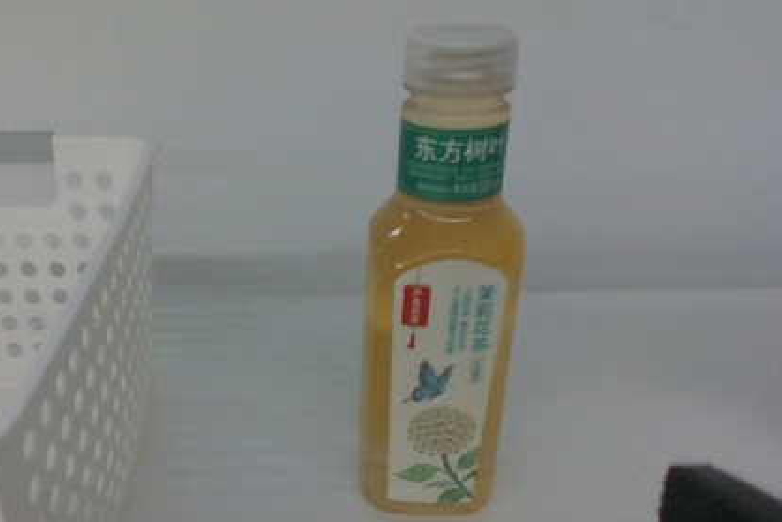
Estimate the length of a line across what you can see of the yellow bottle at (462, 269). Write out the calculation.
Physical span ≈ 5.7 cm
Edge pixels: (369, 265), (522, 273)
Span in pixels = sqrt((522 - 369)^2 + (273 - 265)^2) = 153 px
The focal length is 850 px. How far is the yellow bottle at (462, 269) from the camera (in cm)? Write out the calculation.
Depth = focal length * physical span / span in pixels = 850 * 5.7 / 153 = 31.7 cm
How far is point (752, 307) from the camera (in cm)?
58.2
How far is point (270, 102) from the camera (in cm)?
55.8
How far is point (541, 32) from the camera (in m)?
0.544
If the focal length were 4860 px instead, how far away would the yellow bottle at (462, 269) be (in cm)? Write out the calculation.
Depth = focal length * physical span / span in pixels = 4860 * 5.7 / 153 = 181.1 cm
